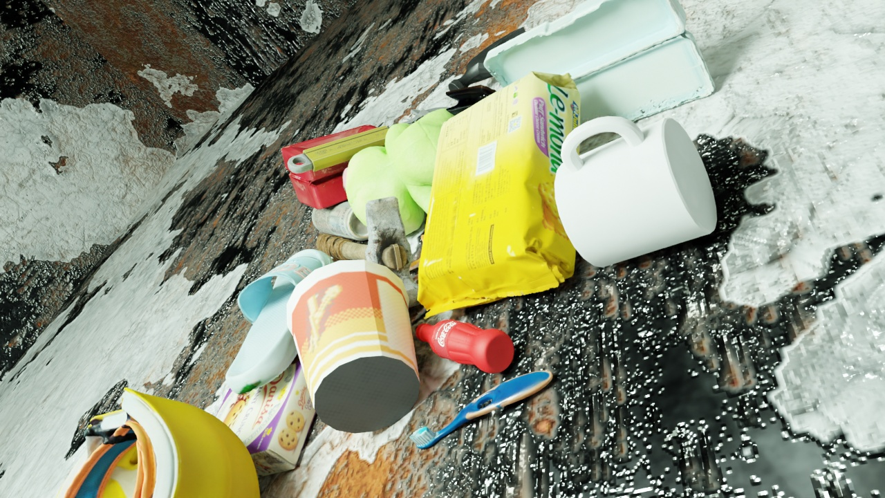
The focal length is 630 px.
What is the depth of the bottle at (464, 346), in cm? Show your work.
Edges: (417, 326), (513, 357)
Physical size: about 9.0 cm
Size in pixels = sqrt((513 - 417)^2 + (357 - 326)^2) = 101 px
Distance = focal length * physical size / size in pixels = 630 * 9.0 / 101 = 56.1 cm
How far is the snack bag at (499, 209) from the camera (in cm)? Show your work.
Edges: (504, 87), (499, 299)
Physical size: about 20.8 cm
Size in pixels = sqrt((504 - 499)^2 + (299 - 87)^2) = 212 px
Distance = focal length * physical size / size in pixels = 630 * 20.8 / 212 = 61.8 cm
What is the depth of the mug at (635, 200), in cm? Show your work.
Edges: (554, 193), (714, 193)
Physical size: about 12.3 cm
Size in pixels = 714 - 554 = 160 px
Distance = focal length * physical size / size in pixels = 630 * 12.3 / 160 = 48.4 cm
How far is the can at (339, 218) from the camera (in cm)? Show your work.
Edges: (311, 216), (366, 228)
Physical size: about 8.3 cm
Size in pixels = sqrt((366 - 311)^2 + (228 - 216)^2) = 56 px
Distance = focal length * physical size / size in pixels = 630 * 8.3 / 56 = 93.4 cm
